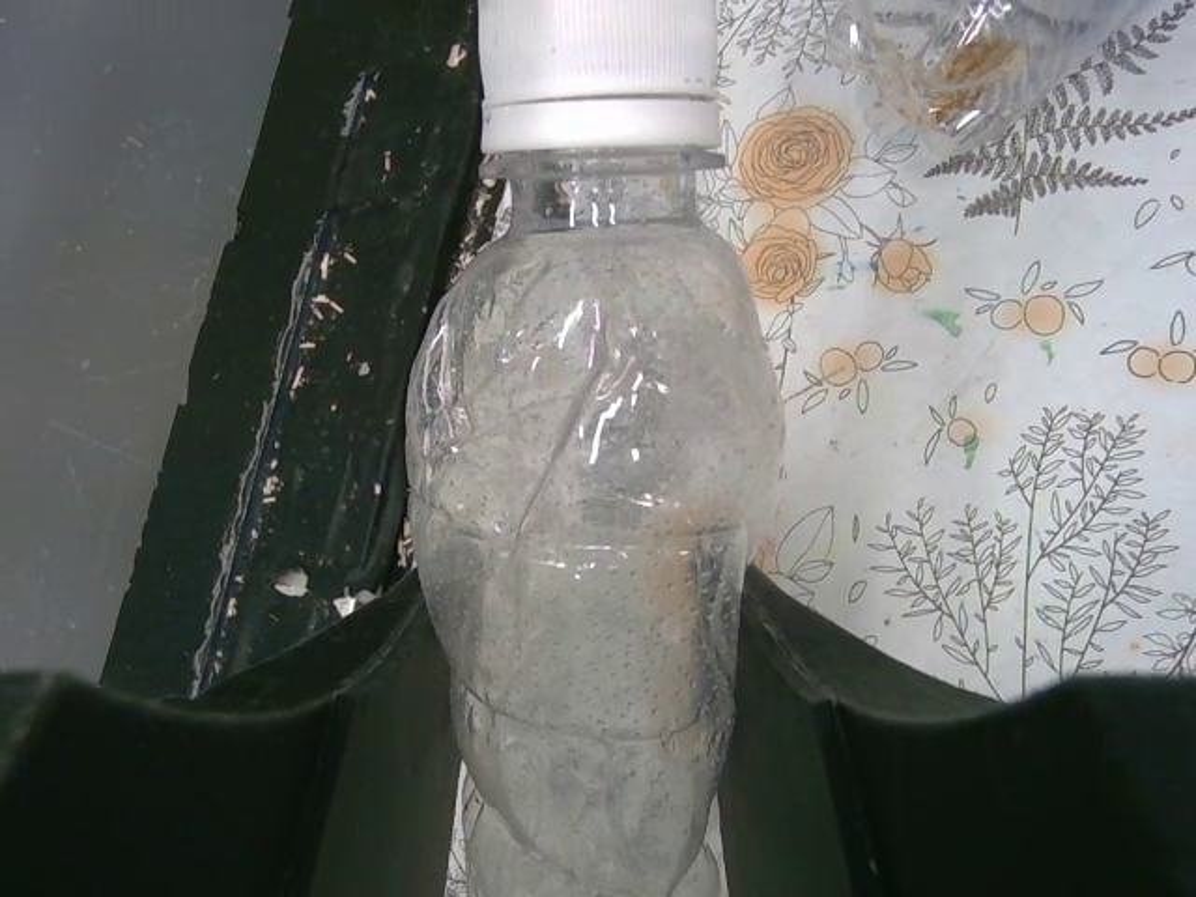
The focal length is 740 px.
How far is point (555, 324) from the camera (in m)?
0.09
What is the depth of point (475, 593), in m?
0.09
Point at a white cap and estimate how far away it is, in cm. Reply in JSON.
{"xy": [580, 73], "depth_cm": 8.1}
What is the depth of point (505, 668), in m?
0.09
